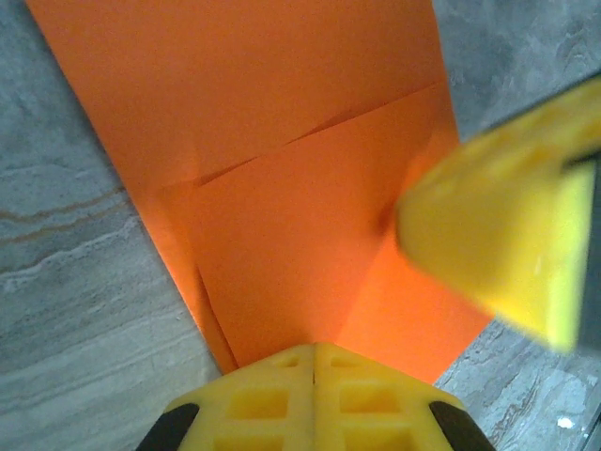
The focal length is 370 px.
Input: Say which is more distant from the camera: the surface at [382, 381] or the surface at [308, 303]. Tell me briefly.
Output: Looks like the surface at [308, 303].
Input: Say which is more distant from the camera: the surface at [285, 245] or the surface at [75, 282]. Tell me briefly.
Output: Looks like the surface at [285, 245].
Input: Roughly how far is the surface at [285, 245] from the surface at [382, 381] in the actual scene? Tell me briefly.
Output: That's roughly 3.5 centimetres.
Input: Let me know the depth of the surface at [178, 371]. Tell me briefly.
Output: About 7.5 centimetres from the camera.
Input: distance from camera to the surface at [37, 379]? Tell me briefly.
Output: 6.1 centimetres.
Input: Compute the depth of the surface at [517, 255] in camera coordinates. Tell me briefly.
Output: Somewhere near 6.7 centimetres.
Input: Can you measure the surface at [517, 255] to the surface at [75, 282]? Tell me briefly.
Output: About 7.9 centimetres apart.
Input: Let me check the distance from the surface at [37, 379] to the surface at [178, 371]. Tell me briefly.
Output: Looks like 2.4 centimetres.
